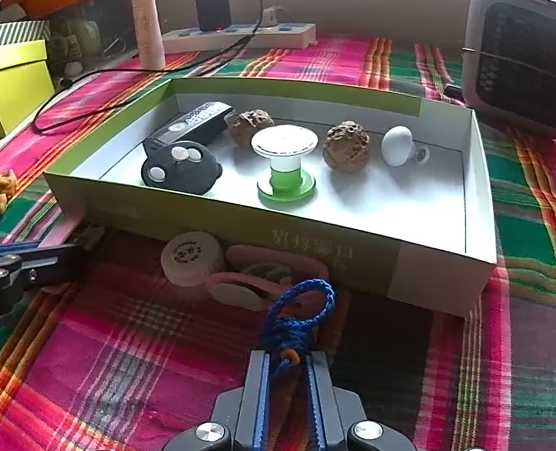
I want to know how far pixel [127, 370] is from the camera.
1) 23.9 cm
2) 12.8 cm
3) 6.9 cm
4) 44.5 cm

2)

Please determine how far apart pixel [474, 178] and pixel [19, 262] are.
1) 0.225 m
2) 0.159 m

1)

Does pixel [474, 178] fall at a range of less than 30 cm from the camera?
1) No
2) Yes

2)

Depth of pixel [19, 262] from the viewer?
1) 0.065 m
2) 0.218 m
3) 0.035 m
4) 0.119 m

4)

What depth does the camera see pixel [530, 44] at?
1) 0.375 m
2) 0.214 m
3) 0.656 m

2)

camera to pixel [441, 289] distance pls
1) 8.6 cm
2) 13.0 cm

2)

